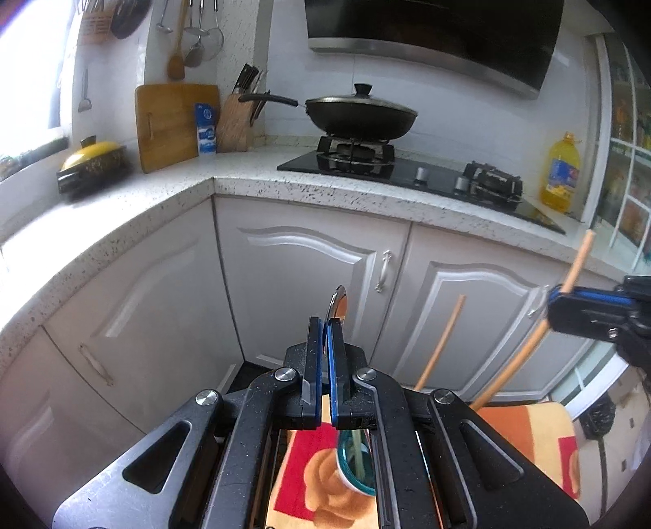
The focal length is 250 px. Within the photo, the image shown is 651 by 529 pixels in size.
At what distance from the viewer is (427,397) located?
0.07 meters

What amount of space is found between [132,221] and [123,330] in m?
0.19

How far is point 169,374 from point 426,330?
0.66 m

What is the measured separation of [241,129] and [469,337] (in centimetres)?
97.9

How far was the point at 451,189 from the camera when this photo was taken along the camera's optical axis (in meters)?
0.50

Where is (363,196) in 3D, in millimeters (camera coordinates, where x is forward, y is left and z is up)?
(444, -76, 127)

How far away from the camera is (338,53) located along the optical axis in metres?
0.72

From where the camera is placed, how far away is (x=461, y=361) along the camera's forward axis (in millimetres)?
645

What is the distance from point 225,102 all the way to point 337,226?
65.2 cm

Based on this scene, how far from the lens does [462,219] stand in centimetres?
41.5

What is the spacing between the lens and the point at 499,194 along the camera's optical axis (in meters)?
0.57

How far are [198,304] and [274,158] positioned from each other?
1.485 ft

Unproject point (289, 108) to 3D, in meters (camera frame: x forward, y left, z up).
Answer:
(0.896, 0.133, 0.658)

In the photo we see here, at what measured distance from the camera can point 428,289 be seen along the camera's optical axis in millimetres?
543

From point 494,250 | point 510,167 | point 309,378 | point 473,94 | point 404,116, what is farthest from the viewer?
point 510,167

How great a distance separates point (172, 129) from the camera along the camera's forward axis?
0.60m

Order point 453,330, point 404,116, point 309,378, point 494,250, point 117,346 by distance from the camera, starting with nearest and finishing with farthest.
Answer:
point 309,378 < point 117,346 < point 494,250 < point 404,116 < point 453,330

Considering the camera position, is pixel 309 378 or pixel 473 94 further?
pixel 473 94

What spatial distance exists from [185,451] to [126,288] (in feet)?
1.37

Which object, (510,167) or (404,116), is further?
(510,167)

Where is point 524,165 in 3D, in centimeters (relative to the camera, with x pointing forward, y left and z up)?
(73.8, -85.7, 42.5)

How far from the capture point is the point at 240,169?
549mm

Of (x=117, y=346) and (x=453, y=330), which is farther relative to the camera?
(x=453, y=330)
